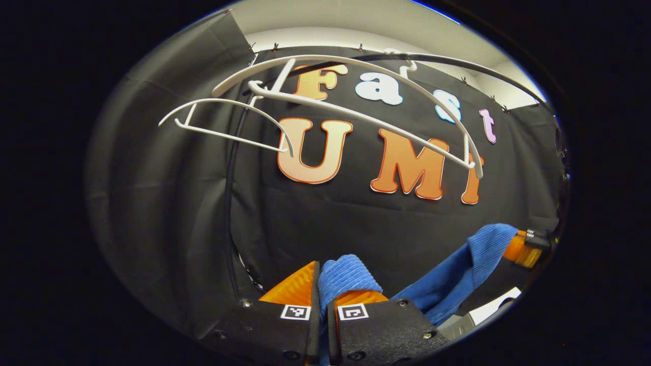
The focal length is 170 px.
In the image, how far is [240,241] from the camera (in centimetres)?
74.5

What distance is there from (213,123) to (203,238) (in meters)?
0.59

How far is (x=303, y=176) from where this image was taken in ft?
2.26

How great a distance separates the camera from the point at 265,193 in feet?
2.37

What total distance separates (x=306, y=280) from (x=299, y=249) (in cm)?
68.5

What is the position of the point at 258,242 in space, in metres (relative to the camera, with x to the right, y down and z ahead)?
(-0.349, 0.343, 0.756)

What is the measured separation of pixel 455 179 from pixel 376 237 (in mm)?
498

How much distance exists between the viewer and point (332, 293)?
3.25 inches

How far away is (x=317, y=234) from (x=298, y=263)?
226 millimetres

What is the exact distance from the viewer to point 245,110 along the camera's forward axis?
33.3 cm

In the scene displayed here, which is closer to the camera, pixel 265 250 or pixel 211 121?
pixel 211 121

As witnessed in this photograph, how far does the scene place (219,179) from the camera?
656 millimetres

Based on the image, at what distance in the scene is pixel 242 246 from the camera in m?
0.75

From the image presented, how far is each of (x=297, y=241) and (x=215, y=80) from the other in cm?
96.3

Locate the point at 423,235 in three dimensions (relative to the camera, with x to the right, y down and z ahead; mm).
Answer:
(463, 268, 628)

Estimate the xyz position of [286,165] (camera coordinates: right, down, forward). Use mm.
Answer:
(-169, -93, 695)

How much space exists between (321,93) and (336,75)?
0.15 m

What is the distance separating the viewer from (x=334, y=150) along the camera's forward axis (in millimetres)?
661

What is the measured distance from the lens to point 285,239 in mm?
726

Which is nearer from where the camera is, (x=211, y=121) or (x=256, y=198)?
(x=211, y=121)
